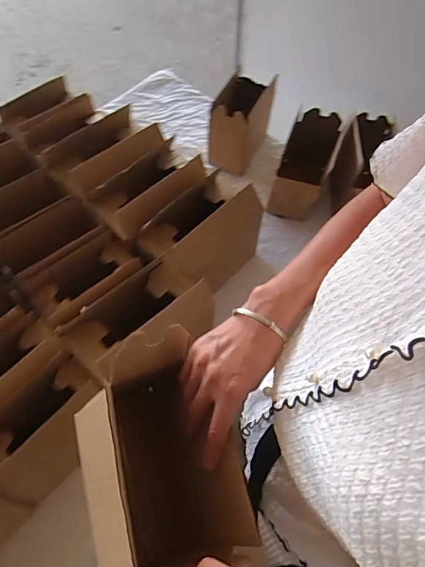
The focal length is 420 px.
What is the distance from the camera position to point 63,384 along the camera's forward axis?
0.673 meters

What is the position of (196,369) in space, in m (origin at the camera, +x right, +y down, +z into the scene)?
(-0.016, 0.087, 0.422)

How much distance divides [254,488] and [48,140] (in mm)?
845

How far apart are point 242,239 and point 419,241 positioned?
60.3 cm

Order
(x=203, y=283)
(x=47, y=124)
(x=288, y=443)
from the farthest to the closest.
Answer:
(x=47, y=124) > (x=203, y=283) > (x=288, y=443)

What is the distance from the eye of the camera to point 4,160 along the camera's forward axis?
0.903 meters

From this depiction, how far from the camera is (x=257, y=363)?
0.413 meters

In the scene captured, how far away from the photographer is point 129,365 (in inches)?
16.82

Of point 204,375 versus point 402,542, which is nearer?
point 402,542

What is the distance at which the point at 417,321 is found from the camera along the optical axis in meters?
0.250

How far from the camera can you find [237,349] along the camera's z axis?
16.37 inches

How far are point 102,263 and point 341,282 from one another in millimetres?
549

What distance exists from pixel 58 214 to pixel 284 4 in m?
0.981

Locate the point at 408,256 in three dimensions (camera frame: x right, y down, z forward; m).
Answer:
(0.133, -0.018, 0.283)

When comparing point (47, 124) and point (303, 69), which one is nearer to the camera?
point (47, 124)

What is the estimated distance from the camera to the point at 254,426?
489 mm

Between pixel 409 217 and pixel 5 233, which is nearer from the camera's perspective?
pixel 409 217

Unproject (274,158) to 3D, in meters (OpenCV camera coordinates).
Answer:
(0.165, -0.332, 1.105)

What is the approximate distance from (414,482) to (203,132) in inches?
43.09

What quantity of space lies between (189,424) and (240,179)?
755 mm

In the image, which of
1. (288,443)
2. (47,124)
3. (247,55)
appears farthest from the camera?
(247,55)

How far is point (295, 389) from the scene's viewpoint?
0.379 meters

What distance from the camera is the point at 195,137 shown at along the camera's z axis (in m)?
1.172
